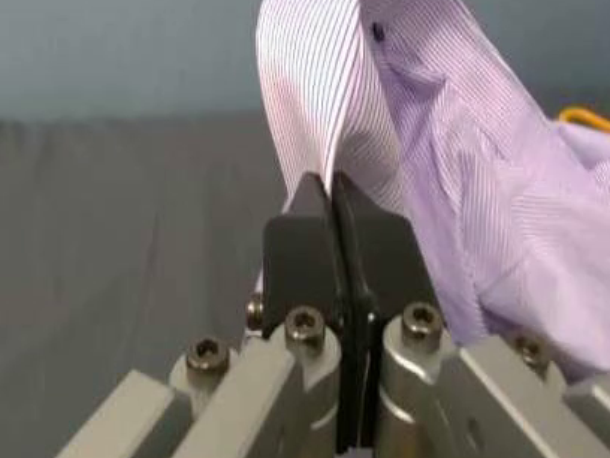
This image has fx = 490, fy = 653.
[request] the spot at pixel (242, 380) vs the spot at pixel (334, 139), which is further away
[reply] The spot at pixel (334, 139) lies farther out.
[request] the spot at pixel (201, 78) vs the spot at pixel (338, 205), which is further away
[reply] The spot at pixel (201, 78) lies farther out.
[request] the spot at pixel (410, 383) vs the spot at pixel (362, 250), which is further away
[reply] The spot at pixel (362, 250) lies farther out.
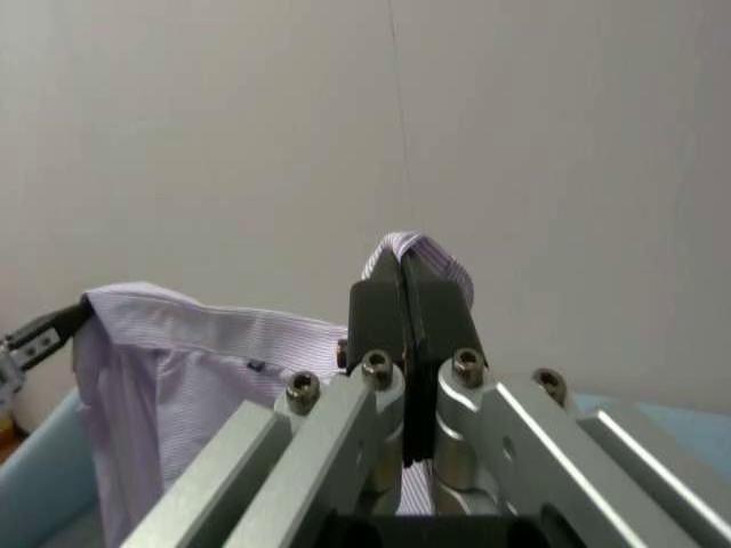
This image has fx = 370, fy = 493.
[request] the spot at pixel (83, 144) vs the spot at pixel (199, 63), which is further away
[reply] The spot at pixel (83, 144) lies farther out.
[request] the spot at pixel (498, 279) vs the spot at pixel (192, 194), which is further away
[reply] The spot at pixel (192, 194) lies farther out.
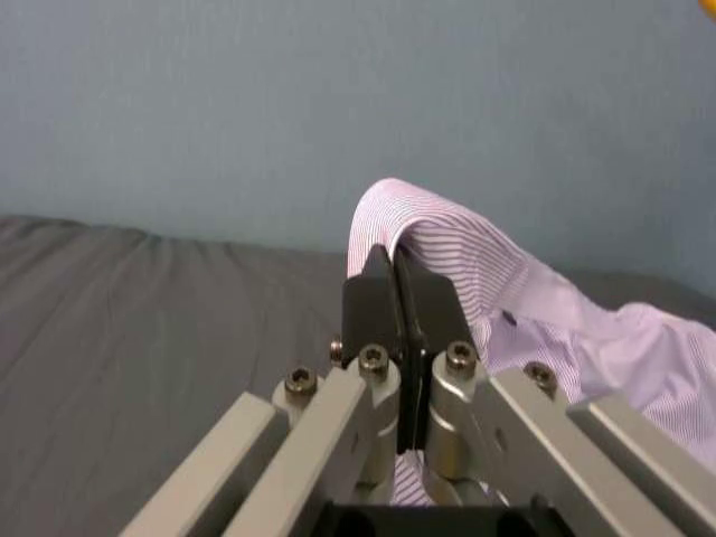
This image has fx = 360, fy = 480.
[request] the spot at pixel (458, 477) vs the shirt near (448, 239), which is further away
[reply] The shirt near (448, 239) lies farther out.
[request] the spot at pixel (374, 380) vs the spot at pixel (137, 299), which is further away
[reply] The spot at pixel (137, 299) lies farther out.
